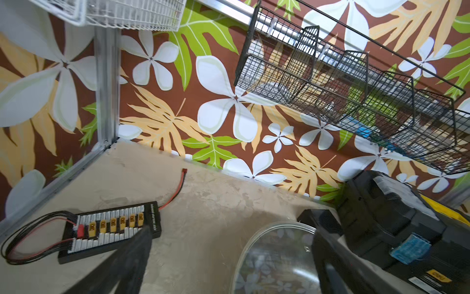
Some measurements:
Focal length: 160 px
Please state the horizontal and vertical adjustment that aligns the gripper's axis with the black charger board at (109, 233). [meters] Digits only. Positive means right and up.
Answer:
-0.210, -0.165
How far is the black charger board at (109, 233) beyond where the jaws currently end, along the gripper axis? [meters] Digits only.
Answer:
0.123
